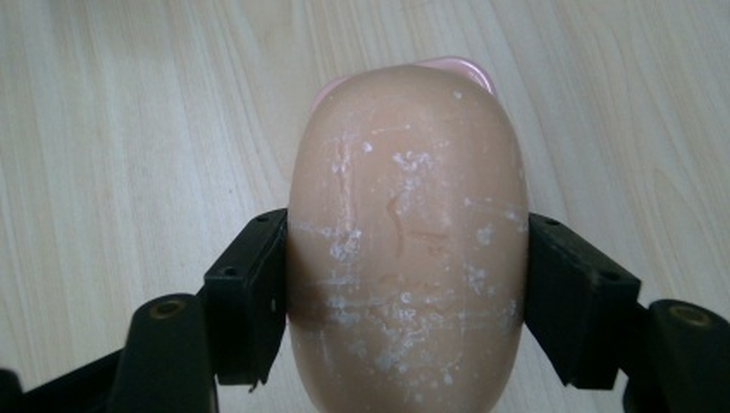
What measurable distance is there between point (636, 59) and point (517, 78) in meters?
0.064

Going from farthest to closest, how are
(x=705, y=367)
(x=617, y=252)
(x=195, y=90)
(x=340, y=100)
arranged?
(x=195, y=90) → (x=617, y=252) → (x=340, y=100) → (x=705, y=367)

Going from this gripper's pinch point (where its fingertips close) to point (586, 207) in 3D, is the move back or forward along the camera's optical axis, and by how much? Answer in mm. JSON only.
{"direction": "forward", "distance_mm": 78}

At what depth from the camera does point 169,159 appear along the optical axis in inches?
8.01

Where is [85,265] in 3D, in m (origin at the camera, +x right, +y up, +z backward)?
(-0.149, -0.031, -0.198)

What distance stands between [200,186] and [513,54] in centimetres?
18.4

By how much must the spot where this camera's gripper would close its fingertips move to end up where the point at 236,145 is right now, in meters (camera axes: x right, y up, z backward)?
(-0.078, 0.042, -0.090)

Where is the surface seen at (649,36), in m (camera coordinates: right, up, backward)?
(0.154, 0.092, -0.200)

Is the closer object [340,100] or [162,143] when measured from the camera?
[340,100]

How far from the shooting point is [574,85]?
7.80 inches

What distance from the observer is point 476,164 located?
69 mm

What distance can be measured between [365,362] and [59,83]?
24.6 cm

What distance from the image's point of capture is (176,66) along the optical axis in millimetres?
210

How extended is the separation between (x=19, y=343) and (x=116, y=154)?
4.32 inches

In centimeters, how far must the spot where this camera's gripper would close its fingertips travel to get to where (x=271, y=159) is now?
11.1

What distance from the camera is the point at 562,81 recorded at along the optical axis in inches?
7.82

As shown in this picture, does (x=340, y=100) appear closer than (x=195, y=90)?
Yes

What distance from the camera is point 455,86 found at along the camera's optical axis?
7.5 centimetres

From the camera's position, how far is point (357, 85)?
0.078 metres

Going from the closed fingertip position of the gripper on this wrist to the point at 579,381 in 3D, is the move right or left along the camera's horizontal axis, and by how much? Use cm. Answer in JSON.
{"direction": "right", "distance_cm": 3.0}

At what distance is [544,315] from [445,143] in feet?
0.138

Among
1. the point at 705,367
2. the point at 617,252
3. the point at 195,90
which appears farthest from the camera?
the point at 195,90

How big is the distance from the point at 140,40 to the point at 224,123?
0.073 m

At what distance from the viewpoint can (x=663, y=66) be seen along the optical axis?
0.197 m

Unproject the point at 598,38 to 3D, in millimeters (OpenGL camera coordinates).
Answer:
(127, 92, -201)

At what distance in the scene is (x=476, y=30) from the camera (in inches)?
8.05

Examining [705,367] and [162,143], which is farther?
[162,143]
